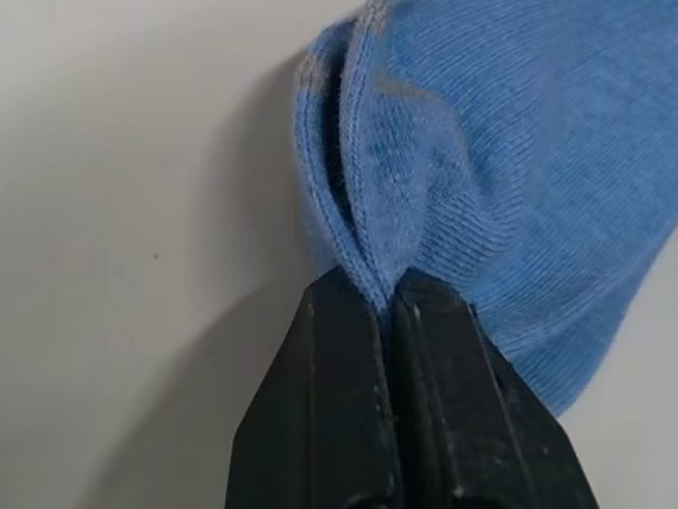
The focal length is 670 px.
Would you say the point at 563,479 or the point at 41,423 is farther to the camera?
the point at 41,423

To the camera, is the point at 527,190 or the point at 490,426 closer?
the point at 490,426

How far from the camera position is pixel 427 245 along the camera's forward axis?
0.327 feet

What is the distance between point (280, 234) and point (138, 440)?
0.040 metres

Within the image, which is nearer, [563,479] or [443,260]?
[563,479]

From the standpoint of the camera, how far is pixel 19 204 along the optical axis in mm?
95

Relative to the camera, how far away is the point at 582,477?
6.4 cm

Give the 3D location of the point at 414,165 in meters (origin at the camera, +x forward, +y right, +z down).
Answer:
(0.096, 0.011, -0.013)

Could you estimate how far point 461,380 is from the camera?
7.0 centimetres

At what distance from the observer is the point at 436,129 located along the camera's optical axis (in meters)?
0.103

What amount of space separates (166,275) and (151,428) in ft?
0.075

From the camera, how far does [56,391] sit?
0.091 meters

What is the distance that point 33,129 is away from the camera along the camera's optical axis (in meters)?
0.099

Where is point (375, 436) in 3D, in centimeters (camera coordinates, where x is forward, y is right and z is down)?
(6.4, 0.3, 1.7)

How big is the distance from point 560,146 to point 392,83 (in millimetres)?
49

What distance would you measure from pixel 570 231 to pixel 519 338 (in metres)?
0.026

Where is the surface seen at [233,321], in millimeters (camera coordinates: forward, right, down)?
(107, -17, 11)

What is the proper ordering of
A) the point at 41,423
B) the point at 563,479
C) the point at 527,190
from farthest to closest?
1. the point at 527,190
2. the point at 41,423
3. the point at 563,479

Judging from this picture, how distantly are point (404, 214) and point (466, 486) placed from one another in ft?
0.135

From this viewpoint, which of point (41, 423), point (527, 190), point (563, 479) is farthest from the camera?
point (527, 190)

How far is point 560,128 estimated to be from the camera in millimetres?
140

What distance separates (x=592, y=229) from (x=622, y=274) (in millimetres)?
12

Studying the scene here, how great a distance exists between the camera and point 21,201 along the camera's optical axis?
0.096 meters
